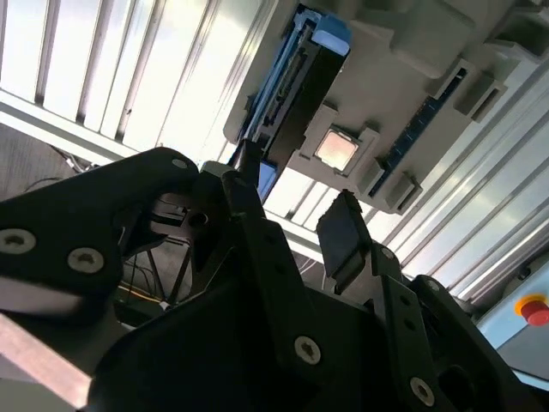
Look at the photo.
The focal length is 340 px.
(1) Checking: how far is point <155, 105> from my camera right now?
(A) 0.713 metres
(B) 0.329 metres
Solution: B
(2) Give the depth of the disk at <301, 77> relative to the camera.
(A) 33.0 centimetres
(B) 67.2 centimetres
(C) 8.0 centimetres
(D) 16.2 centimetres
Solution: D
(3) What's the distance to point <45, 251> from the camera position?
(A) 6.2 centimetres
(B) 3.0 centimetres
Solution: A
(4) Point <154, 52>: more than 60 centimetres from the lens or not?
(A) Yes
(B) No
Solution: B
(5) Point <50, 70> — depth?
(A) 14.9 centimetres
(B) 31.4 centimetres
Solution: B
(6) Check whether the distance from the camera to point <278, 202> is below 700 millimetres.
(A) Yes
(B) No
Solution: A
